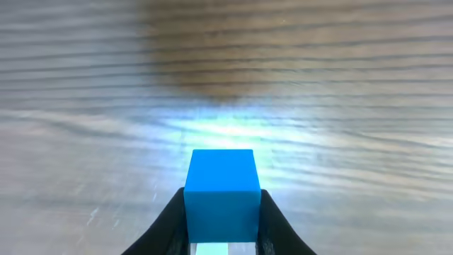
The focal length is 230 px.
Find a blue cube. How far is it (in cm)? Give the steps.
Pixel: (222, 190)
Endpoints: (184, 196), (260, 196)
Span in the image = 260 - 184 = 76 px
True span ~ 2.6 cm
Depth = focal length * true span / span in the image = 230 * 2.6 / 76 = 7.9 cm
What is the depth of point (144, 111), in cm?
15.7
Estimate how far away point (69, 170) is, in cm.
17.4
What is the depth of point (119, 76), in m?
0.149
